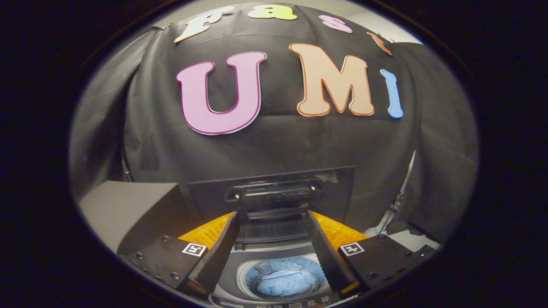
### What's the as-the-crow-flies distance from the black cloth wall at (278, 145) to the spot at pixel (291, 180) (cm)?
19 centimeters

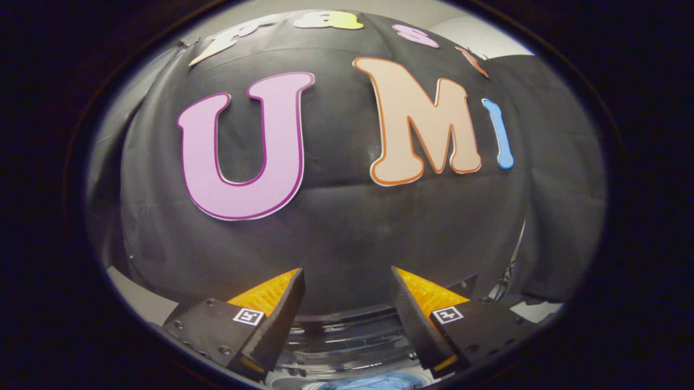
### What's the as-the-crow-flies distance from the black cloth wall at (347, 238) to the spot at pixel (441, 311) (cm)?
26 centimeters

